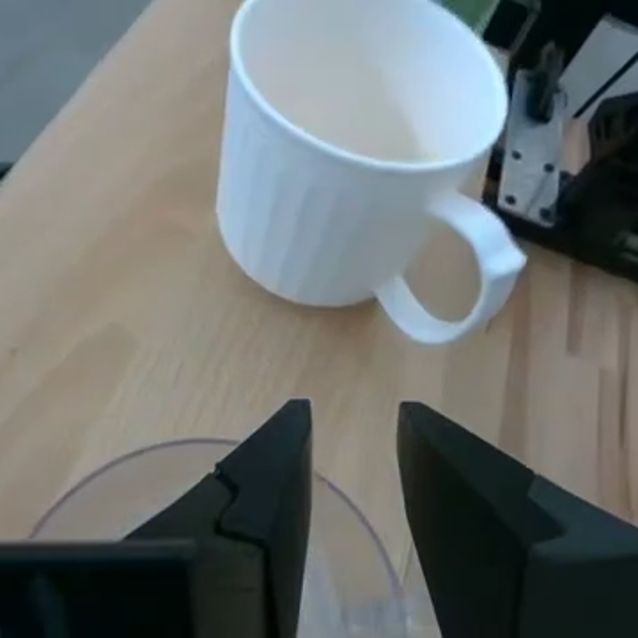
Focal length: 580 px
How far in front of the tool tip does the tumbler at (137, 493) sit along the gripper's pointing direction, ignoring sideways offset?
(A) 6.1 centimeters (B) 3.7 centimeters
(A) 6.1 centimeters
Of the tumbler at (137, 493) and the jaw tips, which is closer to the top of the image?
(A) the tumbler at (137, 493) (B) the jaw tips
(B) the jaw tips
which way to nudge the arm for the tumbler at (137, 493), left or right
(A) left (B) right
(A) left
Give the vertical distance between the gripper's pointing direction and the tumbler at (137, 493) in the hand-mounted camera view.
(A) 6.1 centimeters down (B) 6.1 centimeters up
(A) 6.1 centimeters down
